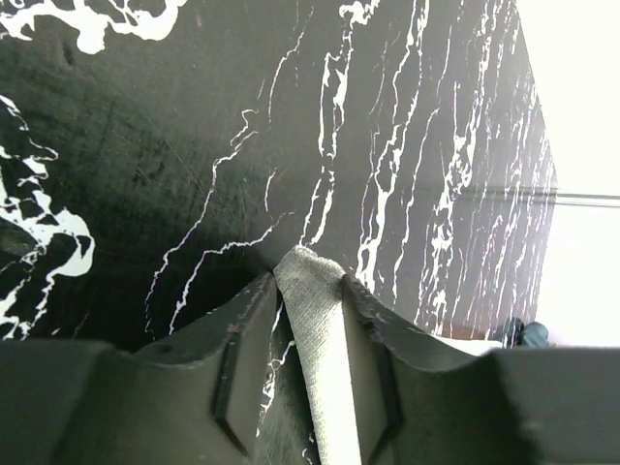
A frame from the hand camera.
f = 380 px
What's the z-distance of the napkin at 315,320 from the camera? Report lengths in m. 0.155 m
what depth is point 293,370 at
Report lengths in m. 0.174 m
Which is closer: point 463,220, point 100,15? point 100,15
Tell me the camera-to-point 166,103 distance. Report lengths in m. 0.112 m
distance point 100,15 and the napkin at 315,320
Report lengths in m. 0.122 m
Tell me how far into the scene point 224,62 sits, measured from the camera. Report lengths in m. 0.126 m
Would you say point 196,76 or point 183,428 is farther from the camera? point 196,76
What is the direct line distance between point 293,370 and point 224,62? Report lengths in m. 0.131 m
